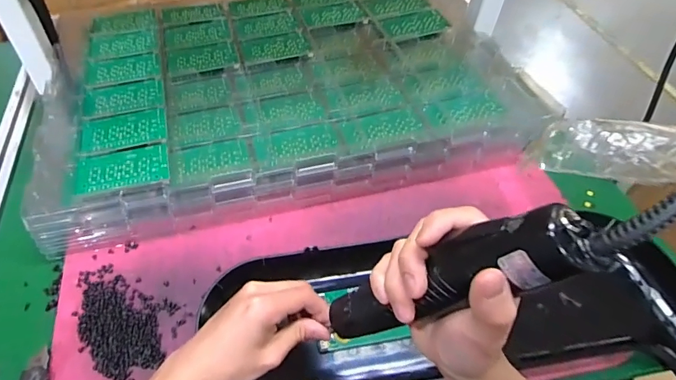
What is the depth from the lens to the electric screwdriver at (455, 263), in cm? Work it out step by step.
Edge pixels: (329, 306), (596, 230)
Real span across the line of sight ≈ 17.7 cm
Span in the image = √((596 − 329)² + (306 − 230)²) = 278 px
Focal length ≈ 450 px
Depth = focal length × real span / span in the image = 450 × 17.7 / 278 = 28.7 cm
